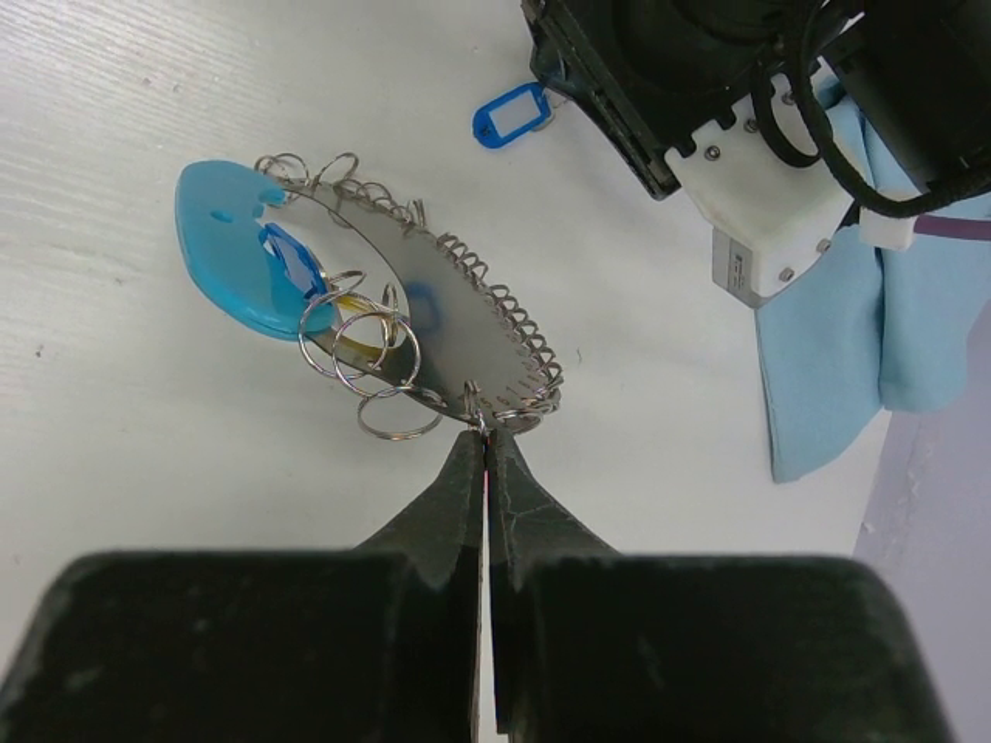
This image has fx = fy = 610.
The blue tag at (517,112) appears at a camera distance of 31.8 cm.
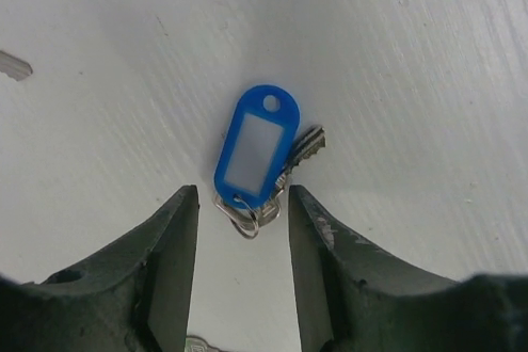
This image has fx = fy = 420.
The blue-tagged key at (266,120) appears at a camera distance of 14.2 cm.
